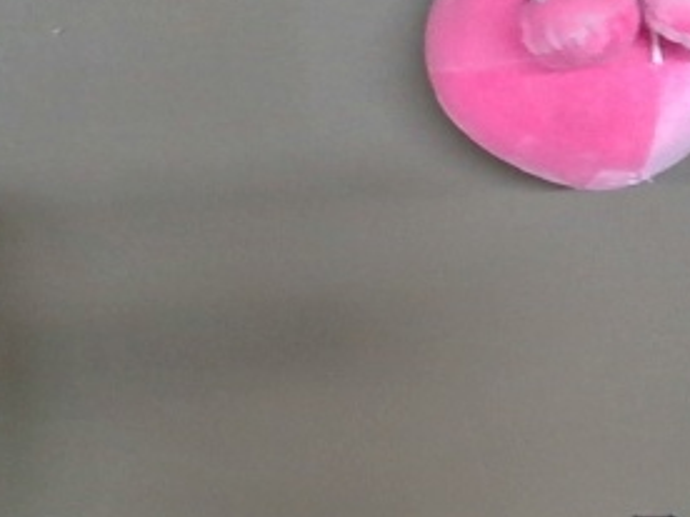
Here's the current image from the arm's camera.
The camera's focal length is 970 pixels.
**Question:** Could you estimate how far the toy at pixel (606, 43) is from the camera?
**Answer:** approximately 39.4 centimeters

**Question:** For this image, determine the depth of point (446, 211).
**Answer:** approximately 61.7 centimeters

**Question:** How far is point (341, 453) from point (446, 211)?
**Answer:** approximately 18.0 centimeters

**Question:** Can you tell how far point (143, 430) is from the camera?
**Answer:** approximately 67.7 centimeters

**Question:** If I drew a straight line from the toy at pixel (606, 43) to point (163, 500), how long would it be?
**Answer:** approximately 45.2 centimeters

